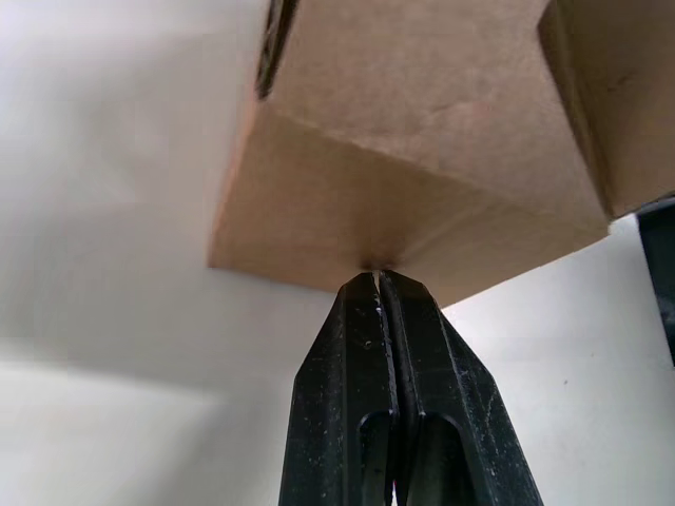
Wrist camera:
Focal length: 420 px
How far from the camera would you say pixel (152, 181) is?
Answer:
around 10.1 cm
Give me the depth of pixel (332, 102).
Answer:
around 6.1 cm
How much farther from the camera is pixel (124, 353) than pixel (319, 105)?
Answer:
around 2.6 cm
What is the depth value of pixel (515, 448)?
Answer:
around 5.7 cm
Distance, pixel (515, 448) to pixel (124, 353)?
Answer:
around 7.5 cm
